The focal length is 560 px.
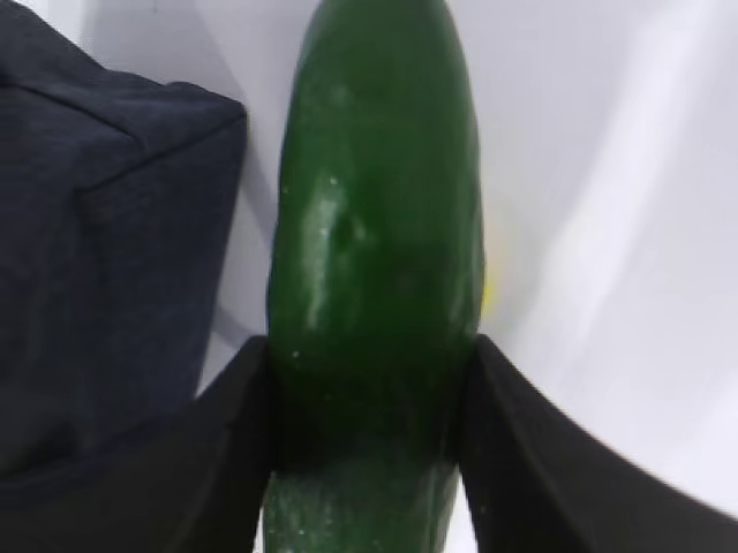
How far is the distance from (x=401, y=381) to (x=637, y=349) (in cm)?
15.9

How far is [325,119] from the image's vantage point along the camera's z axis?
0.092 meters

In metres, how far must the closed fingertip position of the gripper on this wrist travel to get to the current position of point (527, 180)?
0.132

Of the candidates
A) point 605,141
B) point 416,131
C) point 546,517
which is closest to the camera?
point 546,517

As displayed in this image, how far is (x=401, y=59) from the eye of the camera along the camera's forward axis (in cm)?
9.2

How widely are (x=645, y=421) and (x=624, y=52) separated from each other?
14.3 cm

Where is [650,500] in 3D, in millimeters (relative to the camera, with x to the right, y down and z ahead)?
(32, 28, 65)

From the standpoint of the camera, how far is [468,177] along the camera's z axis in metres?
0.097

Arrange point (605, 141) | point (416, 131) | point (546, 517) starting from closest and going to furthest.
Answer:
point (546, 517), point (416, 131), point (605, 141)

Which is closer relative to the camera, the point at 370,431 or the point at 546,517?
the point at 546,517

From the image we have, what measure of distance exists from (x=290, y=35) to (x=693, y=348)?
0.198 m

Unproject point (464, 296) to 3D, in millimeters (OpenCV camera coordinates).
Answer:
(16, 7, 101)

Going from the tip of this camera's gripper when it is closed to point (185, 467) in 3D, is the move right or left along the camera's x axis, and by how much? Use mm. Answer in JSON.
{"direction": "left", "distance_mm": 23}

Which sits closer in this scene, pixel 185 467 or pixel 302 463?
pixel 185 467

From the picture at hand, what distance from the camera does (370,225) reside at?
3.57 inches

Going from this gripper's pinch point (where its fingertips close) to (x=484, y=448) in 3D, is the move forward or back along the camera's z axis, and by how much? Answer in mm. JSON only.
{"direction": "back", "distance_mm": 26}

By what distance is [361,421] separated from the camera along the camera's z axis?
0.103m

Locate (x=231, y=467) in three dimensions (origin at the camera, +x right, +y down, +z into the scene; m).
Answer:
(-0.020, 0.029, 0.079)

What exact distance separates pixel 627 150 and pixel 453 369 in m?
0.143

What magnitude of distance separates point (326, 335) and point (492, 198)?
0.150 m

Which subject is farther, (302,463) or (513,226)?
(513,226)

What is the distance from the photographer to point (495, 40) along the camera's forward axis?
216 millimetres

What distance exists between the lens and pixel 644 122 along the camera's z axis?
0.204 metres

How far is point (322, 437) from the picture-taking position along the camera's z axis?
0.105m

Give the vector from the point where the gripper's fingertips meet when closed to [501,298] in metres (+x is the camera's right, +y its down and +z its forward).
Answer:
(0.056, -0.007, 0.118)

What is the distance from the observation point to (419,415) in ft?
0.343
